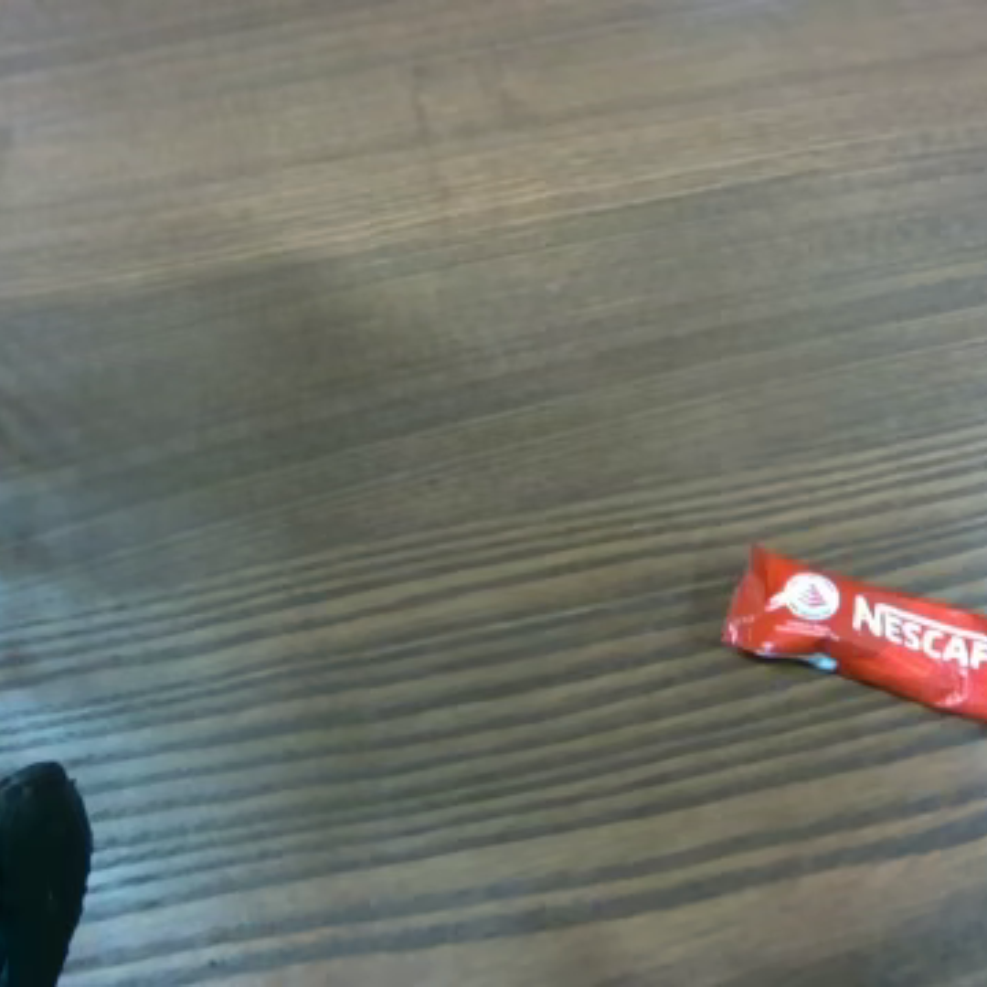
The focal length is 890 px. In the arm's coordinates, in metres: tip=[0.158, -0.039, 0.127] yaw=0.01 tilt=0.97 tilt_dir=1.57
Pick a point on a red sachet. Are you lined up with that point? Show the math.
Red sachet: pixel (919, 648)
Where the gripper would land if lowered straight down: (530, 912)
Gap right in the picture ≈ 0.106 m
Gap up in the picture ≈ 0.067 m
Picture right, in the arm's axes = (cos(yaw), sin(yaw)) = (cos(0.01), sin(0.01)) = (1.000, 0.010)
Picture up, in the arm's axes = (-sin(yaw), cos(yaw)) = (-0.010, 1.000)
Move = gap right × picture right + gap up × picture up = 0.106 × (1.000, 0.010) + 0.067 × (-0.010, 1.000) = (0.105, 0.068) m
New position = tip + move = (0.158, -0.039) + (0.105, 0.068) = (0.263, 0.029) m
Distance to move = √(0.105² + 0.068²) = 0.125 m
Lined up (within 0.02 m)? 0.125 ≥ 0.02, so no
